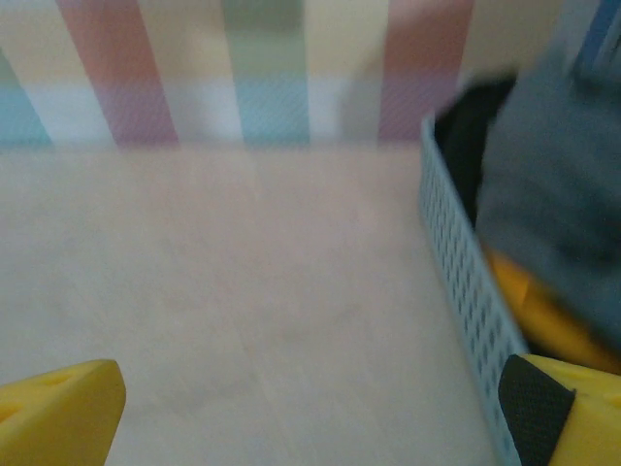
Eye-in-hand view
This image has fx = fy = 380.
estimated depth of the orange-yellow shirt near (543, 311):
190 mm
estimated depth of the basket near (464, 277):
257 mm
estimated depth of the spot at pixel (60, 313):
307 mm
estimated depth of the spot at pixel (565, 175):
197 mm
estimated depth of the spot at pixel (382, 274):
323 mm
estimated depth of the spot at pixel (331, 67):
437 mm
